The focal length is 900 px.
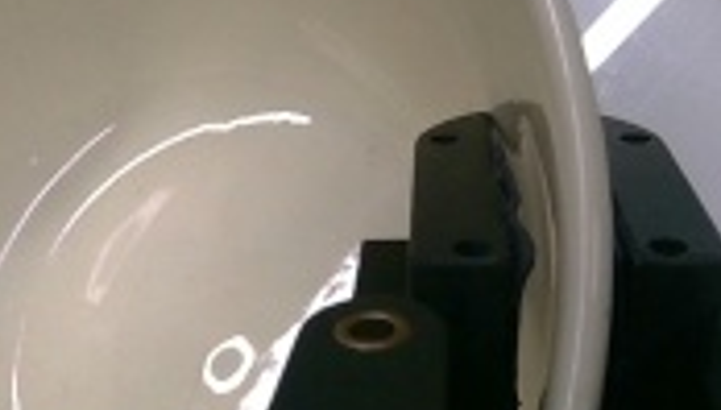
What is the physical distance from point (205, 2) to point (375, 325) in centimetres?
10.3

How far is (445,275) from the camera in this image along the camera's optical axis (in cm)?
8.1

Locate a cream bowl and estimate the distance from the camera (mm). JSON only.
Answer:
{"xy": [14, 109], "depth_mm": 176}

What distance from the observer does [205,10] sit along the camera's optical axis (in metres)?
0.167

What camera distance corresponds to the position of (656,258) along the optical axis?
77 millimetres

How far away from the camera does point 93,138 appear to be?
178 mm

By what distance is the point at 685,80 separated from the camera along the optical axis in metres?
0.125

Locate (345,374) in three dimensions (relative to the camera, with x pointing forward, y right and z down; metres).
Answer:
(0.071, -0.001, 0.013)

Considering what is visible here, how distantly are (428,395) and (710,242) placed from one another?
0.030 m

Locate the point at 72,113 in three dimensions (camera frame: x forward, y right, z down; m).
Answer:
(0.177, -0.053, -0.017)

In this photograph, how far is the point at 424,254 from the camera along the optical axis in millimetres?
83

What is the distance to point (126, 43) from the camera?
17.3cm

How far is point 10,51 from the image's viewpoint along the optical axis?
173 millimetres
